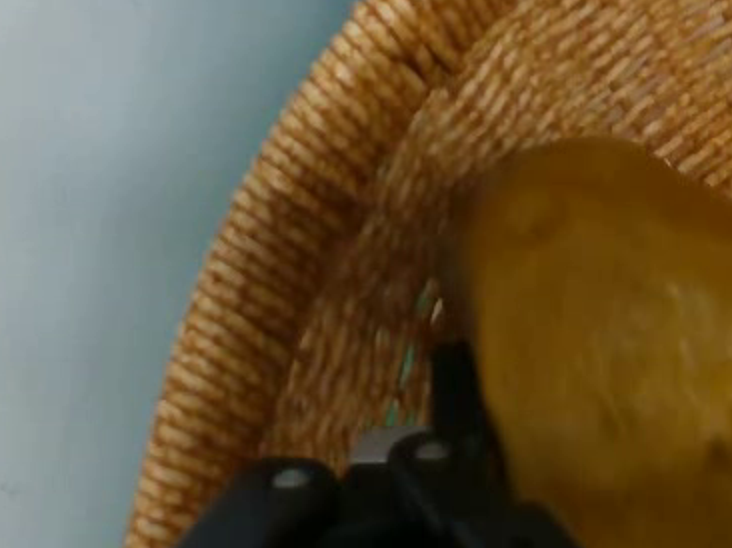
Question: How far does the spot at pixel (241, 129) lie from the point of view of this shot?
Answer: 46.4 centimeters

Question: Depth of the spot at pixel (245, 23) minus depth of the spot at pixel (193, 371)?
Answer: 28.1 centimeters

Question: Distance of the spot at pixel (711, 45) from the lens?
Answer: 21.5 centimeters

